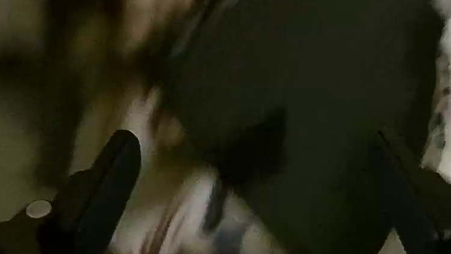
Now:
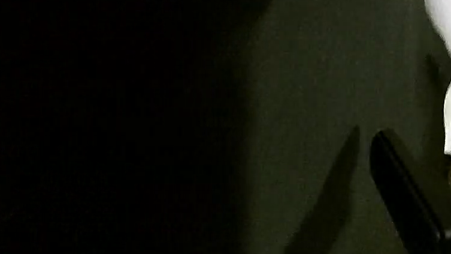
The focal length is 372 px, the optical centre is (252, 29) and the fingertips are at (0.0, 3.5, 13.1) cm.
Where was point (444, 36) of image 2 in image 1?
[432, 1]
